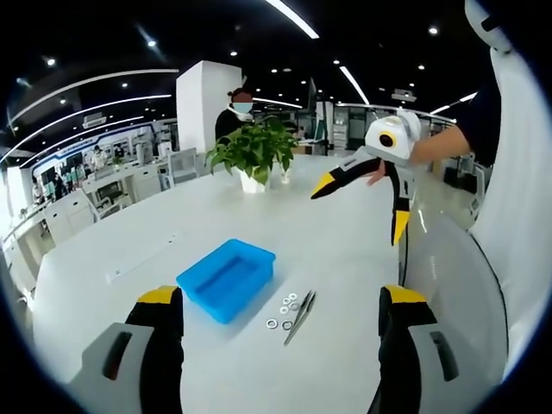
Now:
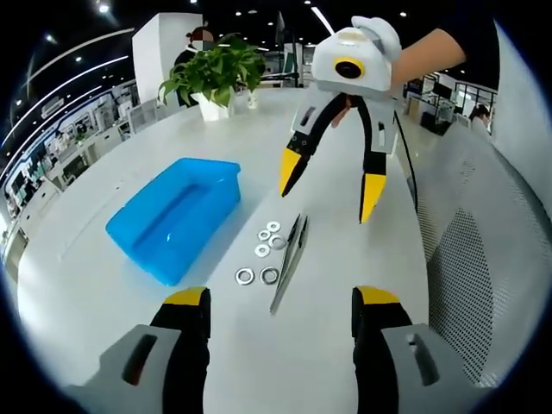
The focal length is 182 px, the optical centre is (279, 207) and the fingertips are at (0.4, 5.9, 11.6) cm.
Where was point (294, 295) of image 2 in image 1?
[302, 338]
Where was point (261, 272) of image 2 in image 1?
[282, 323]
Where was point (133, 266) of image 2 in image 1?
[193, 306]
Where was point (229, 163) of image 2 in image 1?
[268, 252]
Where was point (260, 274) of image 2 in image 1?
[281, 324]
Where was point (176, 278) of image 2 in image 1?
[228, 319]
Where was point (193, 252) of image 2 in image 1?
[240, 305]
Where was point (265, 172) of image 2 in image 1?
[293, 250]
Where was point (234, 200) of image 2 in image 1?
[268, 276]
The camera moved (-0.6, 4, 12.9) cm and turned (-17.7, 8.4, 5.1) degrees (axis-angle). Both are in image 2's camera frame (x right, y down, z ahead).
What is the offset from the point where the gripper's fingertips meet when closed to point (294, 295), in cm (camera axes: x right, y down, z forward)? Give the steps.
Match in image 1: (302, 338)
Lens distortion: too large to triangulate
Estimated depth ≈ 15.0 cm
Right of the camera ≈ 1.3 cm
Down from the camera ≈ 7.9 cm
From the fingertips = (right, down, depth) - fingertips = (1.3, 7.9, 15.0) - (0.4, 5.9, 11.6) = (0.9, 2.0, 3.4) cm
Between the fingers? no
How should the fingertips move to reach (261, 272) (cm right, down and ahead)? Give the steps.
Match in image 1: (282, 323)
Lens distortion: too large to triangulate
Estimated depth ≈ 16.8 cm
Right of the camera ≈ -1.7 cm
Down from the camera ≈ 6.3 cm
From the fingertips = (right, down, depth) - fingertips = (-1.7, 6.3, 16.8) - (0.4, 5.9, 11.6) = (-2.1, 0.4, 5.2) cm
Between the fingers? no
